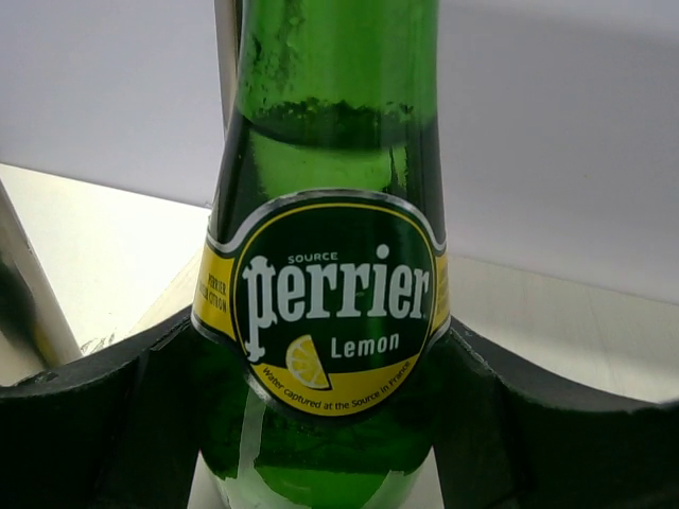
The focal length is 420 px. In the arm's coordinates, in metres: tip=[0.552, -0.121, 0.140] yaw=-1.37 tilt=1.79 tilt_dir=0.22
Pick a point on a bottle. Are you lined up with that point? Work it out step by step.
Bottle: pixel (321, 315)
Spot straight below the gripper: (301, 464)
Offset right in the image: about -0.002 m
Offset up in the image: about -0.048 m (measured parallel to the ground, though from here the point appears above the landing spot)
Image right, in the arm's axes = (cos(yaw), sin(yaw)) = (cos(-1.37), sin(-1.37)) = (0.199, -0.980)
Image up, in the arm's axes = (-sin(yaw), cos(yaw)) = (0.980, 0.199)
Move = offset right * image right + offset up * image up = -0.002 * (0.199, -0.980) + (-0.048) * (0.980, 0.199) = (-0.047, -0.008) m
Target = tip + move = (0.552, -0.121) + (-0.047, -0.008) = (0.505, -0.129) m
Distance to move = sqrt((-0.047)^2 + (-0.008)^2) = 0.048 m
Lined up (within 0.02 m)? 0.048 >= 0.02, so no
